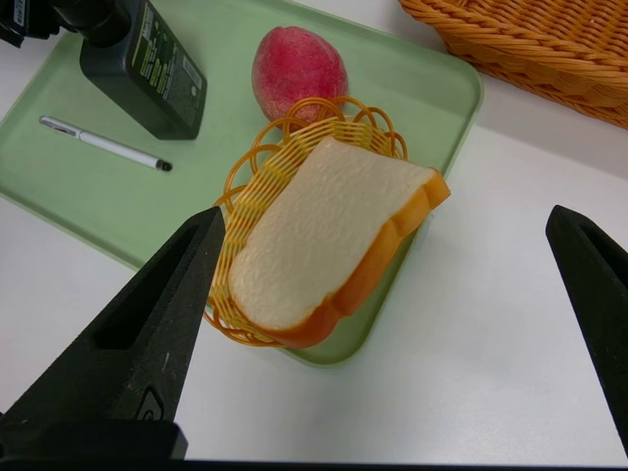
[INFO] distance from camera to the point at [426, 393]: 28.7 centimetres
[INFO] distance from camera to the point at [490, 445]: 27.1 centimetres
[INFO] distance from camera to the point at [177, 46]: 32.6 centimetres
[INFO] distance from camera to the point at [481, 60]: 32.6 centimetres
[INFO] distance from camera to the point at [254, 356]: 31.7 centimetres
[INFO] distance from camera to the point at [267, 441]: 29.9 centimetres
